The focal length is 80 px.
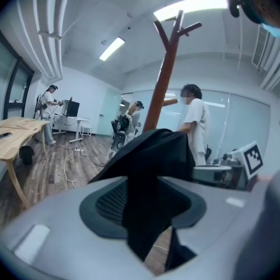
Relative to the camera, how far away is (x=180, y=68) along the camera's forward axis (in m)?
2.086

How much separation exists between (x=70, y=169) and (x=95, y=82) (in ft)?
11.995

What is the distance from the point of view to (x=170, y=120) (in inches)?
89.28

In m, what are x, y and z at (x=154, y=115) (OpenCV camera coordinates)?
(0.036, -0.062, 0.199)

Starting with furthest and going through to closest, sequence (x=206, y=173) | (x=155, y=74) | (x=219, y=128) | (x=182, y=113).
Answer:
(x=155, y=74) → (x=182, y=113) → (x=219, y=128) → (x=206, y=173)

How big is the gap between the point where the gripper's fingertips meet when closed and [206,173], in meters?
0.128

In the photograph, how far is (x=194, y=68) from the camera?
1787mm

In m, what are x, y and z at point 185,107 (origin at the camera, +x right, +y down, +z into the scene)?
(1.252, -0.894, 1.991)

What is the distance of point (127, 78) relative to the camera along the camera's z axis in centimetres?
389.3

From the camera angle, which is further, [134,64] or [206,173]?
[134,64]

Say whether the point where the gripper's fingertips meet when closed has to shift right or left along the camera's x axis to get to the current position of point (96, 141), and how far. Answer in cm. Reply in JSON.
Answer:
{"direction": "left", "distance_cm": 180.6}

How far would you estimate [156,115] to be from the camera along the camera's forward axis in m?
0.200

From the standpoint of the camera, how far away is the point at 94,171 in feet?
4.983

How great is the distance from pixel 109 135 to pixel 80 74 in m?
3.225

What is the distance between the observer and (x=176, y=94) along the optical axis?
2187mm

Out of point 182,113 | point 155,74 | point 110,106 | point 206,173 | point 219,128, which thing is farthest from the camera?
point 110,106

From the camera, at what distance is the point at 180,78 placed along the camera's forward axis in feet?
6.933

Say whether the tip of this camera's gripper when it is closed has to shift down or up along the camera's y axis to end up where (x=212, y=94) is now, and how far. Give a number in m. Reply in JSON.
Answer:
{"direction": "up", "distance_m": 1.238}

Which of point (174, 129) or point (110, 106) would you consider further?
point (110, 106)

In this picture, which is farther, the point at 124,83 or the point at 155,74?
the point at 124,83

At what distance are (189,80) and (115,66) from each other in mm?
3399

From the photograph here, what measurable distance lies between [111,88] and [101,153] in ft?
10.659

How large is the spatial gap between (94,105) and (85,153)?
7.999 feet

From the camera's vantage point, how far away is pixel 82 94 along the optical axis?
112.52 inches

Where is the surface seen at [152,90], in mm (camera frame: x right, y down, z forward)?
(456, -1869, 2799)

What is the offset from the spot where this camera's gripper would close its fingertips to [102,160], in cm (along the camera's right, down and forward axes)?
(-100.6, 48.9, 191.9)

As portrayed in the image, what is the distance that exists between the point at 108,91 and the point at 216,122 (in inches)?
174.07
